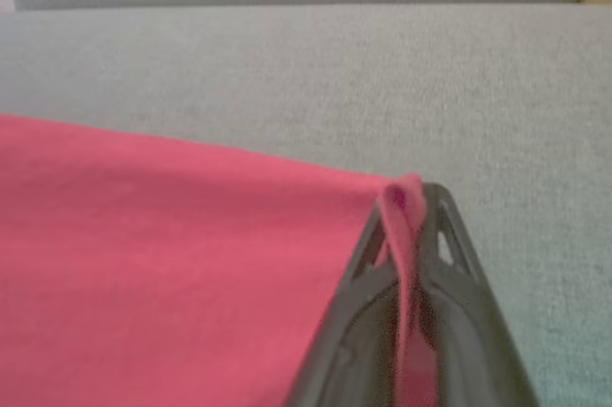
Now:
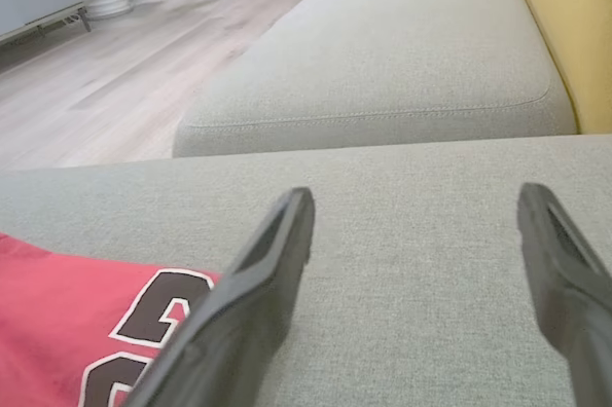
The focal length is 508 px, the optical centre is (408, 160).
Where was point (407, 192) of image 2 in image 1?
[243, 121]
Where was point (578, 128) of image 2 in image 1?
out of view
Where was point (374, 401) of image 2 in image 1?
out of view
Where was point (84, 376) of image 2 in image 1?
out of view
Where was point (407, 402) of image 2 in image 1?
out of view
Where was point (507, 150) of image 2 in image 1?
[443, 36]
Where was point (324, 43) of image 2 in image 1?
out of view
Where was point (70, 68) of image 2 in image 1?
out of view
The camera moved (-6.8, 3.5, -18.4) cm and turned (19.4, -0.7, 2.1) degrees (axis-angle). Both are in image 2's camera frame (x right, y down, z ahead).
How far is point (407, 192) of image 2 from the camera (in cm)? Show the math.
Same point in image 1: (243, 121)
Lens distortion: small
With the camera's turn undone = (243, 121) rotated by (-19.4, 0.7, -2.1) degrees = (246, 302)
Parallax in x = 246 - 407 = -161 px
Pixels from centre = 246 - 408 = -162 px
Depth = (focal length × move right - pixels from centre × move ahead) / parallax = (508 × (-6.8) - (-162) × (-18.4)) / (-161) = (-3454.4 - 2980.8) / (-161) = -6435.2 / (-161) = 40.0 cm
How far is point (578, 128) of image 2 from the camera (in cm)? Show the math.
Same point in image 1: out of view, so can't triangulate
Depth ≈ 68.4 cm
